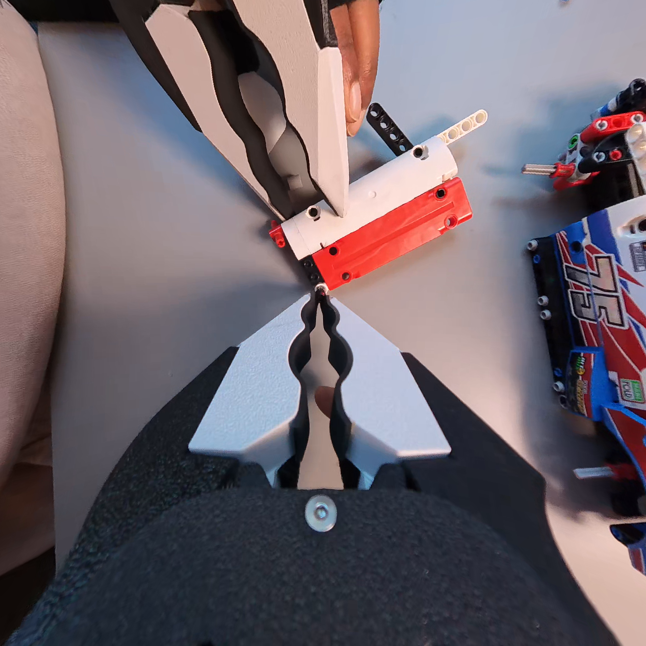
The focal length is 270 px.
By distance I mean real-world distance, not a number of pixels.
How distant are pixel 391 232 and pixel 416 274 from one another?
1.20 inches

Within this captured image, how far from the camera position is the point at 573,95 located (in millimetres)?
160

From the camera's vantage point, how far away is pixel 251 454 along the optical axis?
0.06m

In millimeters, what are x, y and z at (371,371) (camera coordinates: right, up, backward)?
(15, -15, -86)

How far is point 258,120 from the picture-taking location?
150mm

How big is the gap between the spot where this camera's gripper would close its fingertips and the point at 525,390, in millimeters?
127

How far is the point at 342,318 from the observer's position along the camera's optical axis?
11.2 cm

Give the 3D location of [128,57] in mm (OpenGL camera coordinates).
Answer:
(-133, 182, -186)

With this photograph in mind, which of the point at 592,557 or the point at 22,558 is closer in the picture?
the point at 592,557

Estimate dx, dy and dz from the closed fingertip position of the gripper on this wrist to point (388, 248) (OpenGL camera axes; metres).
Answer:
(0.037, 0.027, 0.000)

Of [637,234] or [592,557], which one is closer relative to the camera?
[637,234]

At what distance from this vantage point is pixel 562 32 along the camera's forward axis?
0.533 feet

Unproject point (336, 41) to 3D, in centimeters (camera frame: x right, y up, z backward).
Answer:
(0.5, 10.7, -10.3)

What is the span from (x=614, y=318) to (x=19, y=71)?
1.189 feet

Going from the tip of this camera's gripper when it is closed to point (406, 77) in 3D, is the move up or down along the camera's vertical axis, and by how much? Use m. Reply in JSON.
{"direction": "up", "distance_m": 0.139}

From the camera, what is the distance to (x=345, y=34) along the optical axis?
4.41 inches

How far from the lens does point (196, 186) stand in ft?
0.58

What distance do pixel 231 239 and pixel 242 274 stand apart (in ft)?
0.08

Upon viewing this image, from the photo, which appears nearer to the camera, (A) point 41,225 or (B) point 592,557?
(B) point 592,557

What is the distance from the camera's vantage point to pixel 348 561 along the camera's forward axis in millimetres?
44

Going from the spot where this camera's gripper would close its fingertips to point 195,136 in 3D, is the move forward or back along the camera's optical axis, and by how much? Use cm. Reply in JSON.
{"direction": "forward", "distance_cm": 2.7}

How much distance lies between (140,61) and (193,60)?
117mm

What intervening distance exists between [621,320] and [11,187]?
32.9 centimetres

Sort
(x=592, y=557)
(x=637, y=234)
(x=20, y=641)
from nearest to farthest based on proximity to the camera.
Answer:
(x=20, y=641) → (x=637, y=234) → (x=592, y=557)

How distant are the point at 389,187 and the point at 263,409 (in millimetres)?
132

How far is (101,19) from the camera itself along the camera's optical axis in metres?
0.18

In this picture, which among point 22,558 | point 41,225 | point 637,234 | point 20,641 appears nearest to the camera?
point 20,641
